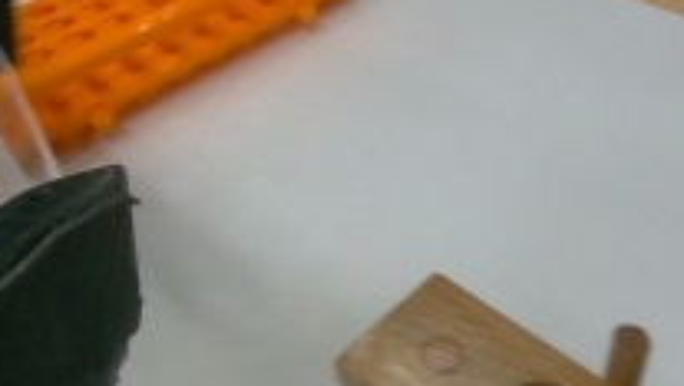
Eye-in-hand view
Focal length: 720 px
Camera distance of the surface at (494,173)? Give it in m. Depth: 0.324 meters.
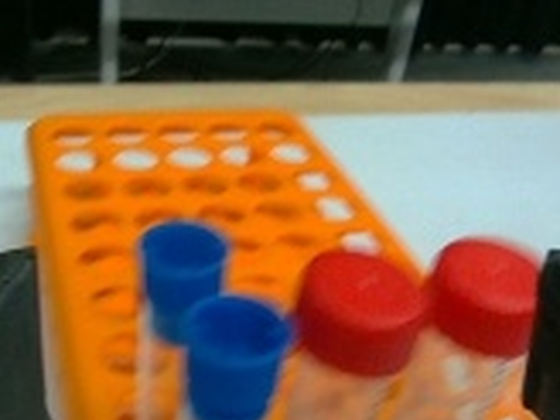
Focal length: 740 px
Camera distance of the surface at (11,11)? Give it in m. Depth: 1.616 meters.
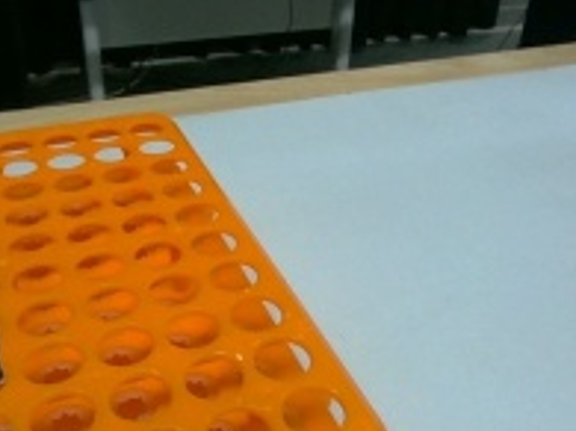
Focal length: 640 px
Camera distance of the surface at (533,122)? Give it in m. Depth: 0.491 meters.
